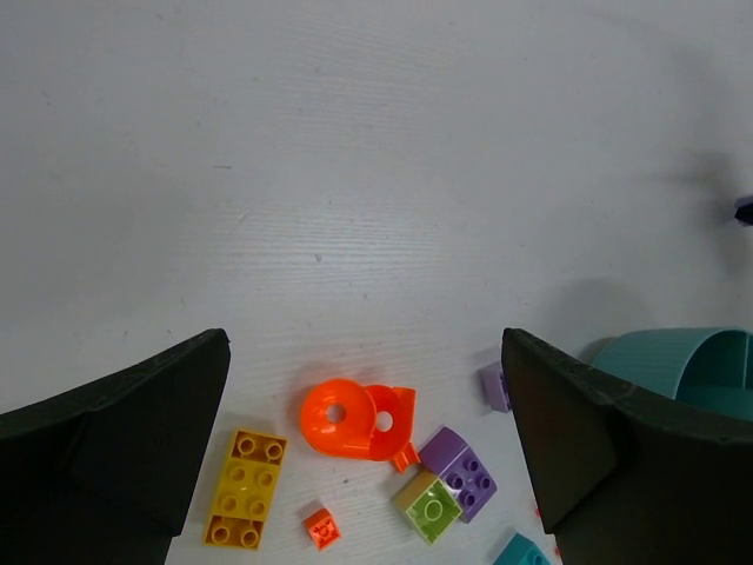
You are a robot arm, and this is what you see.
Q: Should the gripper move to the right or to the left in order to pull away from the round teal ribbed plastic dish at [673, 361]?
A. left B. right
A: A
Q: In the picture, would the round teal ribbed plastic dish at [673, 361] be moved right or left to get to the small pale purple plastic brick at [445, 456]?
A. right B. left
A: B
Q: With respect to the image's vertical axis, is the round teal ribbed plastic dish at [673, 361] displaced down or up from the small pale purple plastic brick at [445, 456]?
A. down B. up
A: B
